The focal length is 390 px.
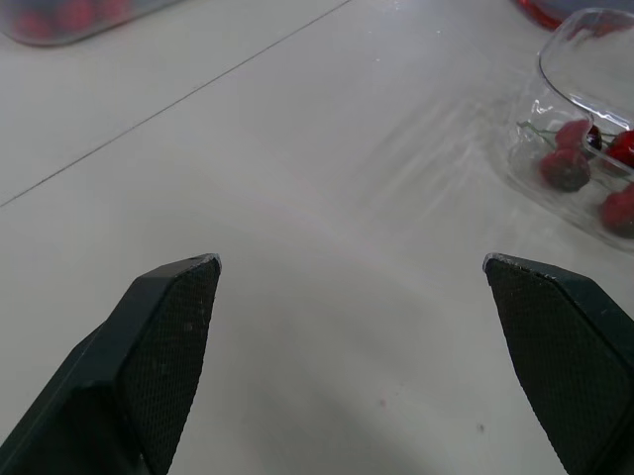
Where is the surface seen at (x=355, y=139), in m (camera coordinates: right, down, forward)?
(0.028, -0.074, 0.289)

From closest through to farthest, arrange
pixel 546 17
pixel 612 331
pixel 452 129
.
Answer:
pixel 612 331 < pixel 452 129 < pixel 546 17

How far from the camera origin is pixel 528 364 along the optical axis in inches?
3.22

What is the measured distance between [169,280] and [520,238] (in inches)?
9.51

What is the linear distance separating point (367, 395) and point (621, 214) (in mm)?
208

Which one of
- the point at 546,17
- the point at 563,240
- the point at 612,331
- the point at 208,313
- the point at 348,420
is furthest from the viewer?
the point at 546,17

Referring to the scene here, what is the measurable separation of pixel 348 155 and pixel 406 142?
0.161ft

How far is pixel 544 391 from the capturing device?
0.249ft

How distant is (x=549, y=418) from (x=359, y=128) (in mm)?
252

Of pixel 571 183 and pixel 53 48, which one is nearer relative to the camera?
pixel 571 183

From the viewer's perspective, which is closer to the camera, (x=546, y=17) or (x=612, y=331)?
(x=612, y=331)

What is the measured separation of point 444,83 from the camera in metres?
0.339

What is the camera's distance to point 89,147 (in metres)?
0.261

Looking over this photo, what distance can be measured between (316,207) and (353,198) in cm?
2.6

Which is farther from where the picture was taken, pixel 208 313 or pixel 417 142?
pixel 417 142

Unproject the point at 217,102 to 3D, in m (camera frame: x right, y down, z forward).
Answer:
(-0.076, -0.104, 0.297)

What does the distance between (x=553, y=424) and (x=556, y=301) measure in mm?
23

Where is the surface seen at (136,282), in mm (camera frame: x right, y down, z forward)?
(-35, 9, 76)

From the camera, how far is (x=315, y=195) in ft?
0.834

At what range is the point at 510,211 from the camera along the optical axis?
0.266m

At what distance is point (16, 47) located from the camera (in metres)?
0.311

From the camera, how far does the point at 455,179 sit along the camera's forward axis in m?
0.277

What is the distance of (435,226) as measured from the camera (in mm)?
251
